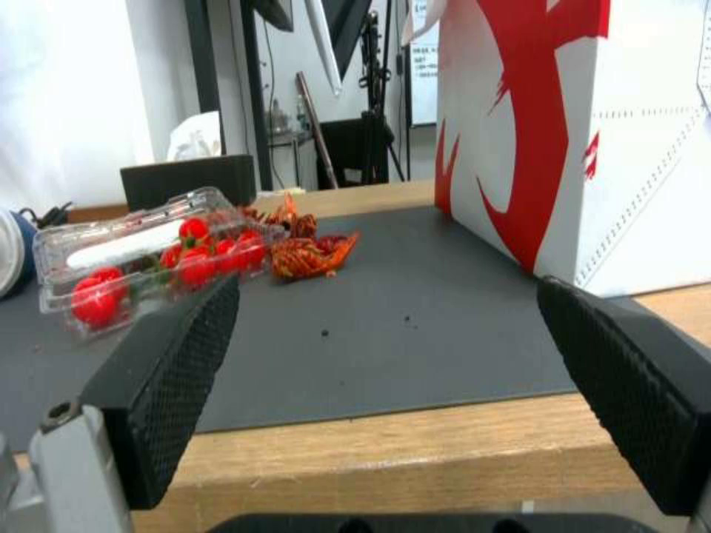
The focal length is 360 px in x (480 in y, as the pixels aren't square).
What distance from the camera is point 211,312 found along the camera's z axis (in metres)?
0.101

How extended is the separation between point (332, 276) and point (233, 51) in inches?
37.06

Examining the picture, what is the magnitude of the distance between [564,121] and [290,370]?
224mm

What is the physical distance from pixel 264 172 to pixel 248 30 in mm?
373

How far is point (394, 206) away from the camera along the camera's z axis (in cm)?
58.9

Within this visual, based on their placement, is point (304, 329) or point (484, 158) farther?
point (484, 158)

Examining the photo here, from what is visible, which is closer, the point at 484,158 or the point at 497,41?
the point at 497,41

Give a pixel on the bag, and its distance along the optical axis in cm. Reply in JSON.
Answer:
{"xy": [592, 141], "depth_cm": 23.1}

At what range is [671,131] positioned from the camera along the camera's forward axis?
0.791 feet

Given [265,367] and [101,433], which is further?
[265,367]

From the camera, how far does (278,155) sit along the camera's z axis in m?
1.803

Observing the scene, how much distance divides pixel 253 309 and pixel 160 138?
0.670m

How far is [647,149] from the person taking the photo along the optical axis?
0.240 metres

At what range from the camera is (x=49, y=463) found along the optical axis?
6.1cm

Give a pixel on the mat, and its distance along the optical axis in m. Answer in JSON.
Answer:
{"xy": [415, 333], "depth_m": 0.251}

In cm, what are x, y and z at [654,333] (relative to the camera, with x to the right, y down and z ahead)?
(7.1, 1.2, 8.4)

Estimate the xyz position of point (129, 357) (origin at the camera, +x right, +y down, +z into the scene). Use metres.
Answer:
(-0.051, 0.015, 0.080)

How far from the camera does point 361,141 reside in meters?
2.638

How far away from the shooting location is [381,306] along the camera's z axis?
0.291 metres
